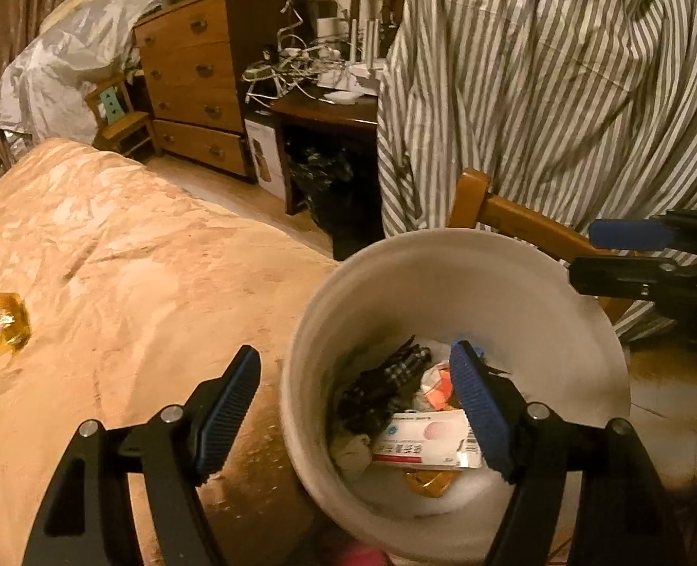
### Could you work out the distance between the point at 176,379 and the point at 433,52? [centimeters] Answer in a sentence.
The 3D distance between the point at 176,379 and the point at 433,52 comes to 66.5 cm.

### Could you work out the distance between the point at 505,466 and the point at 159,67? [centimeters] Answer in a sentence.
The 3D distance between the point at 505,466 and the point at 159,67 comes to 170.8 cm.

### Could you work out the distance between the point at 559,177 and the point at 185,24? [centimeters] Answer in a sentence.
The 3D distance between the point at 559,177 and the point at 185,24 comes to 135.4 cm.

### What distance is the point at 505,466 from the camera at? [centimeters] Answer in a sentence.
The photo places the point at 505,466 at a depth of 6.4 cm.

### Does the point at 334,328 lie farther from the camera than the point at 159,67?
Nope

### Looking at this photo, what's the depth of the point at 185,24? [centimeters] Answer in a sentence.
The estimated depth of the point at 185,24 from the camera is 78.4 cm.

### Is the point at 176,379 less than 9 cm away from where the picture was taken?
Nope

